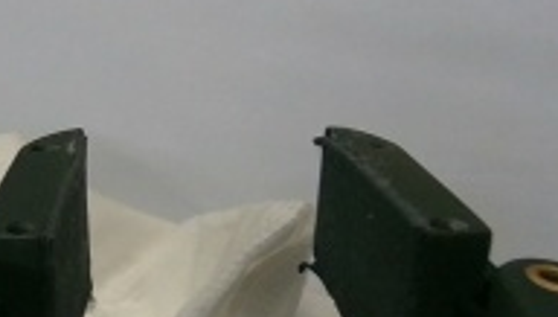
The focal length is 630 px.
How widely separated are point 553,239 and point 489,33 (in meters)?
0.069

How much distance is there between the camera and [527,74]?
19.3 centimetres

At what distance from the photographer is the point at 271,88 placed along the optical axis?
202 mm

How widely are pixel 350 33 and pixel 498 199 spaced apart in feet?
0.236

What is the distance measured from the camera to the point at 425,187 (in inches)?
3.58

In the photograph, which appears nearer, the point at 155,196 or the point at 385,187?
the point at 385,187

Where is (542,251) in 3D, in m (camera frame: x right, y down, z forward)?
(0.061, 0.023, 0.163)

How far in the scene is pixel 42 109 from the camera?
21.2 centimetres

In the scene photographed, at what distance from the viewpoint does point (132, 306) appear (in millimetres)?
158

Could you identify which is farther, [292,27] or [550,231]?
[292,27]

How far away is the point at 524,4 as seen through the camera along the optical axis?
208 mm

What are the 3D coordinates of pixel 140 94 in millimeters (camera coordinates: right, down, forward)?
(-46, -21, 208)

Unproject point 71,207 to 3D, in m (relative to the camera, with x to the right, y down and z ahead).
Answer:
(-0.030, 0.007, 0.087)

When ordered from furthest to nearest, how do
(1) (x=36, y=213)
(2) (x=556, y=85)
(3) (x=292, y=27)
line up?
(3) (x=292, y=27) → (2) (x=556, y=85) → (1) (x=36, y=213)

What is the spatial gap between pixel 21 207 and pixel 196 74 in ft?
0.446

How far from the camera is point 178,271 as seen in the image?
0.159 m

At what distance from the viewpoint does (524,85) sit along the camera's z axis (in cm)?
19.1

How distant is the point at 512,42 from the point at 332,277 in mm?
123

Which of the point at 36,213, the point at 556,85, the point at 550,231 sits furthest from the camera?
the point at 556,85

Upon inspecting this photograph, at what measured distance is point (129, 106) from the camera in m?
0.206

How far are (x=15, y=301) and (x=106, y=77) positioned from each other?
5.97 inches

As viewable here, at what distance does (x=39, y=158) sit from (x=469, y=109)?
12.9 cm
